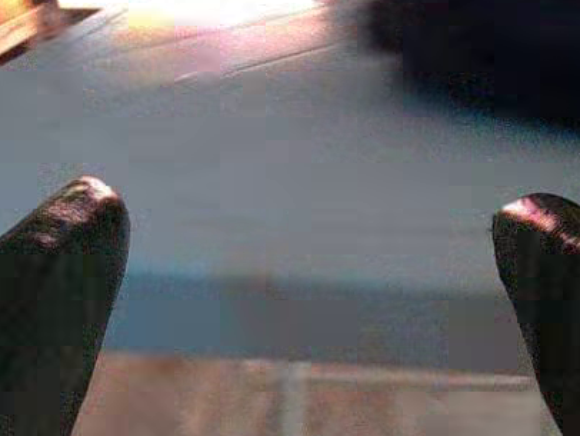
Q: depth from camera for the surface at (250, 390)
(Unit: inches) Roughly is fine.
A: 39 inches
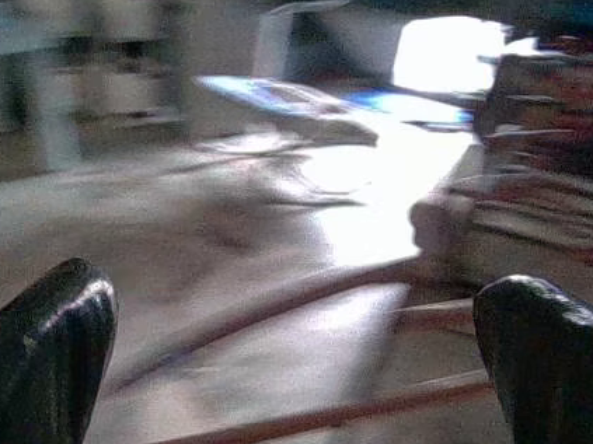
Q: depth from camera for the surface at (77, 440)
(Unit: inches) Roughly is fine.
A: 3 inches
